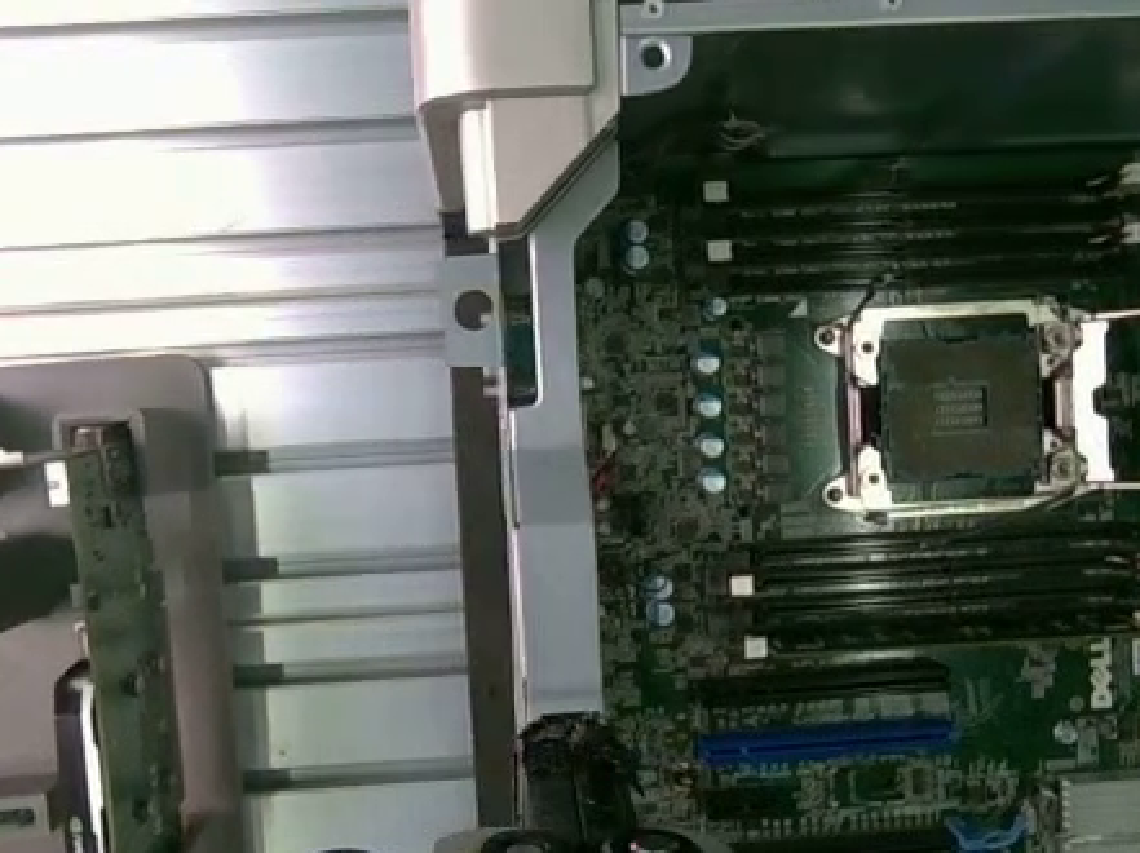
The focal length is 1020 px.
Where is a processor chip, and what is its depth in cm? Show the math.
Pixel: (960, 399)
Endpoints: (882, 402), (1040, 397)
Span in pixels = sqrt((1040 - 882)**2 + (402 - 397)**2) = 158 px
True span ~ 5.7 cm
Distance = focal length * true span / span in pixels = 1020 * 5.7 / 158 = 36.8 cm
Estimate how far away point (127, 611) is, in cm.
31.6
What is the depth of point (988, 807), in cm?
36.9
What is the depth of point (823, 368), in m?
0.36
